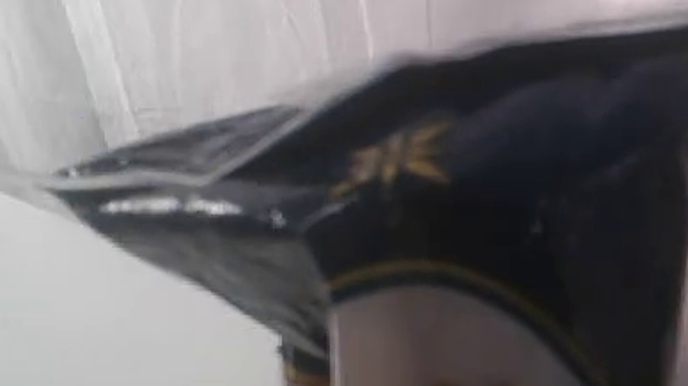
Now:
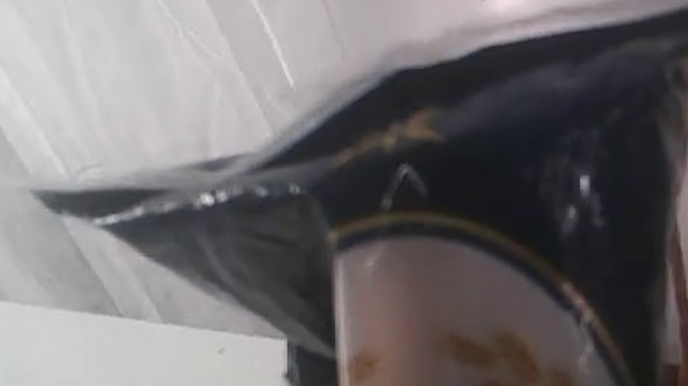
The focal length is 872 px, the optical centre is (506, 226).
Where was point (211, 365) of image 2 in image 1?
[231, 324]
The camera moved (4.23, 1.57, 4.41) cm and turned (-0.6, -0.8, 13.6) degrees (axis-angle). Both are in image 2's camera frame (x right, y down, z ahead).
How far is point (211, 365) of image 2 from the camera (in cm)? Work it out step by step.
Match in image 1: (231, 324)
Lens distortion: small
Corrected for the turn = (231, 324) rotated by (0.6, 0.8, -13.6) degrees = (274, 375)
Parallax in x = 274 − 211 = 63 px
Pixels from centre = 274 − 506 = -232 px
Depth = (focal length × move right − pixels from centre × move ahead) ÷ parallax = (872 × 4.23 − (-232) × 4.41) ÷ 63 = (3688.56 − (-1023.12)) ÷ 63 = 4711.68 ÷ 63 = 74.8 cm
